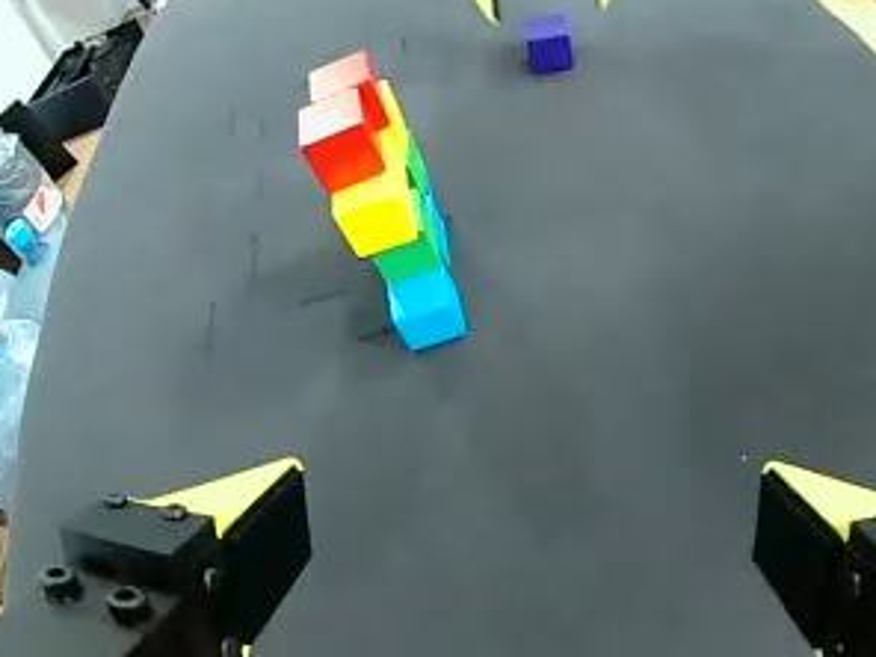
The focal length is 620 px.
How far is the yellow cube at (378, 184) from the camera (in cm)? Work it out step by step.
Actual size ≈ 3.4 cm
Edge pixels: (334, 193), (407, 179)
Size in pixels = √((407 - 334)² + (193 - 179)²) = 74 px
Depth = focal length × actual size / size in pixels = 620 × 3.4 / 74 = 28.5 cm
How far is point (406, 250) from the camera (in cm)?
29.1
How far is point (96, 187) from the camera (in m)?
0.48
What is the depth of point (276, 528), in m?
0.09
